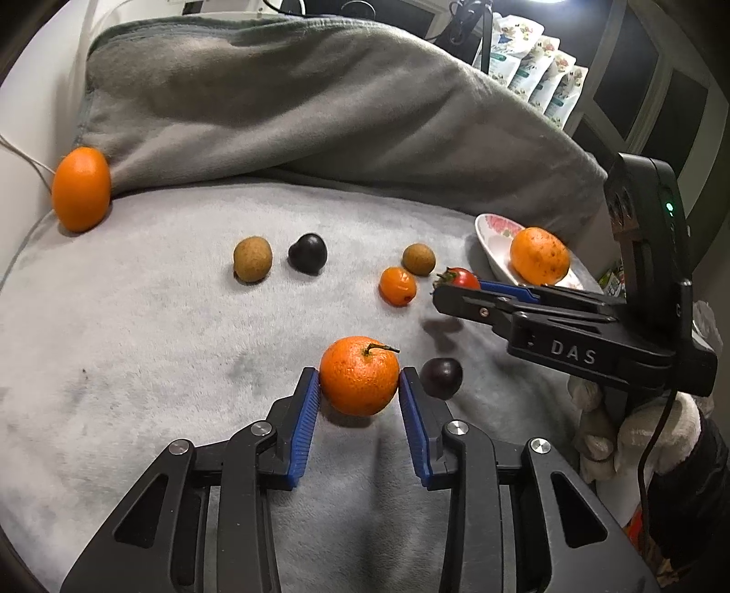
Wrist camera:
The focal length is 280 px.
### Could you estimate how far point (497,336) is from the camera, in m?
Around 0.206 meters.

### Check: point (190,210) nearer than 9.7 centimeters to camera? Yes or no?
No.

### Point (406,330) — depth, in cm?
Around 18.4 centimeters.

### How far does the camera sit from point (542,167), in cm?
Around 32.2 centimeters.

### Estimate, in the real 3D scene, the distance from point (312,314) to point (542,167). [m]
Around 0.402 meters.

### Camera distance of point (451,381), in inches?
Around 5.8 inches.

